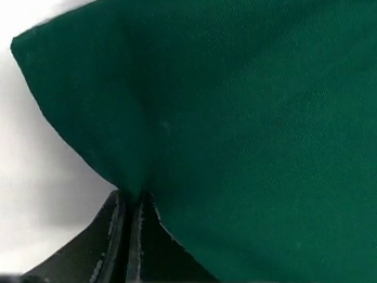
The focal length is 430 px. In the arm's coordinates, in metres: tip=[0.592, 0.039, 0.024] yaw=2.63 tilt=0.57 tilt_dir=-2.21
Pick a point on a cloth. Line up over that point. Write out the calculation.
Cloth: at (293, 102)
Going straight down, the gripper lands at: (134, 194)
Gap right in the image ~ 0.053 m
Gap up in the image ~ 0.033 m
Image right, in the arm's axes = (cos(yaw), sin(yaw)) = (cos(2.63), sin(2.63)) = (-0.872, 0.490)
Image up, in the arm's axes = (-sin(yaw), cos(yaw)) = (-0.490, -0.872)
Move = gap right * image right + gap up * image up = 0.053 * (-0.872, 0.490) + 0.033 * (-0.490, -0.872) = (-0.062, -0.003) m
Goal = tip + move = (0.592, 0.039) + (-0.062, -0.003) = (0.530, 0.036) m
Distance to move = sqrt((-0.062)**2 + (-0.003)**2) = 0.062 m
Lined up before the move (within 0.02 m)? 0.062 >= 0.02, so no
